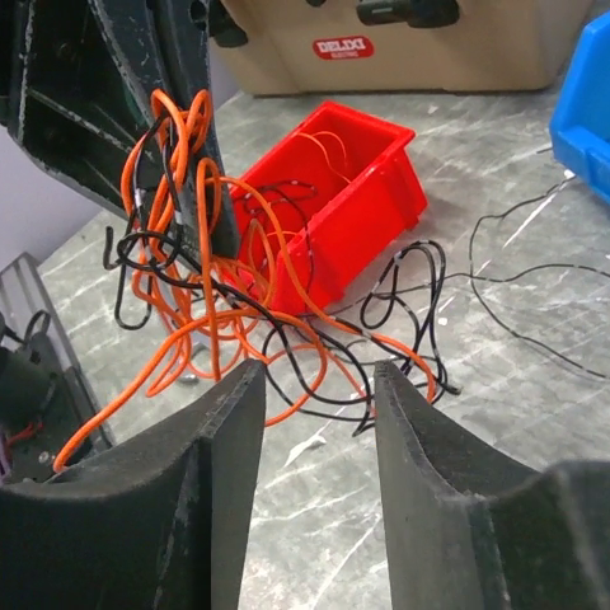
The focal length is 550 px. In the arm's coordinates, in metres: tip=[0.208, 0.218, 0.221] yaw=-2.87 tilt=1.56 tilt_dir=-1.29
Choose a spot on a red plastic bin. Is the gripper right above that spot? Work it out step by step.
Red plastic bin: pixel (345, 219)
Spot straight below the gripper: (487, 566)
Error right in the image ≈ -0.054 m
Error up in the image ≈ 0.235 m
Image right, in the arm's axes = (cos(yaw), sin(yaw)) = (cos(-2.87), sin(-2.87)) = (-0.963, -0.268)
Image up, in the arm's axes = (-sin(yaw), cos(yaw)) = (0.268, -0.963)
Move = error right × image right + error up × image up = -0.054 × (-0.963, -0.268) + 0.235 × (0.268, -0.963) = (0.115, -0.212) m
Target = tip + move = (0.208, 0.218) + (0.115, -0.212) = (0.323, 0.006) m
Length of the move = √(0.115² + (-0.212)²) = 0.241 m
Lined up (within 0.02 m)? 0.241 ≥ 0.02, so no
